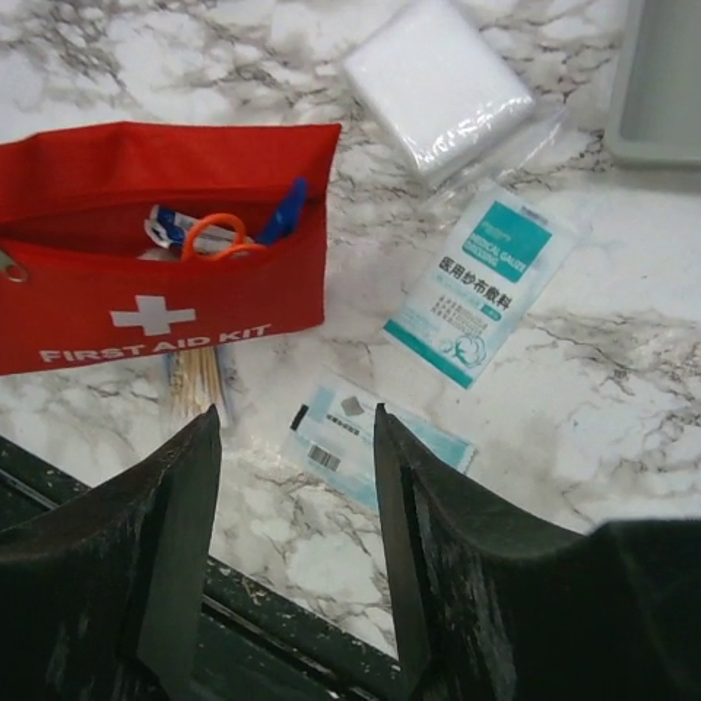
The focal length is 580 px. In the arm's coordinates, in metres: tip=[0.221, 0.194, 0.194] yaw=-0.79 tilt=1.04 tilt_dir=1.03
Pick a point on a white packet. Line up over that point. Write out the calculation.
White packet: pixel (427, 76)
Where the gripper would land: (439, 424)
Error right in the picture ≈ 0.008 m (measured parallel to the ground, though from here the point appears left of the landing spot)
Error up in the picture ≈ 0.185 m
Picture right, in the arm's axes = (cos(yaw), sin(yaw)) = (cos(-0.79), sin(-0.79)) = (0.704, -0.710)
Picture up, in the arm's axes = (-sin(yaw), cos(yaw)) = (0.710, 0.704)
Move = error right × picture right + error up × picture up = 0.008 × (0.704, -0.710) + 0.185 × (0.710, 0.704) = (0.137, 0.125) m
Target = tip + move = (0.221, 0.194) + (0.137, 0.125) = (0.358, 0.319) m
Length of the move = √(0.137² + 0.125²) = 0.185 m
Lined up to begin with (within 0.02 m)? 0.185 ≥ 0.02, so no
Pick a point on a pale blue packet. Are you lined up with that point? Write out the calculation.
Pale blue packet: pixel (501, 251)
Where the gripper would land: (439, 424)
Error right in the picture ≈ 0.038 m
Error up in the picture ≈ 0.090 m
Picture right, in the arm's axes = (cos(yaw), sin(yaw)) = (cos(-0.79), sin(-0.79)) = (0.704, -0.710)
Picture up, in the arm's axes = (-sin(yaw), cos(yaw)) = (0.710, 0.704)
Move = error right × picture right + error up × picture up = 0.038 × (0.704, -0.710) + 0.090 × (0.710, 0.704) = (0.091, 0.036) m
Target = tip + move = (0.221, 0.194) + (0.091, 0.036) = (0.312, 0.230) m
Length of the move = √(0.091² + 0.036²) = 0.098 m
Lined up (within 0.02 m)? 0.098 ≥ 0.02, so no
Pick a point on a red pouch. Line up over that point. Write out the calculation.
Red pouch: pixel (57, 203)
Where the gripper would land: (439, 424)
Error right in the picture ≈ -0.109 m
Error up in the picture ≈ 0.086 m
Picture right, in the arm's axes = (cos(yaw), sin(yaw)) = (cos(-0.79), sin(-0.79)) = (0.704, -0.710)
Picture up, in the arm's axes = (-sin(yaw), cos(yaw)) = (0.710, 0.704)
Move = error right × picture right + error up × picture up = -0.109 × (0.704, -0.710) + 0.086 × (0.710, 0.704) = (-0.016, 0.138) m
Target = tip + move = (0.221, 0.194) + (-0.016, 0.138) = (0.205, 0.332) m
Length of the move = √((-0.016)² + 0.138²) = 0.139 m
Lined up to begin with (within 0.02 m)? 0.139 ≥ 0.02, so no
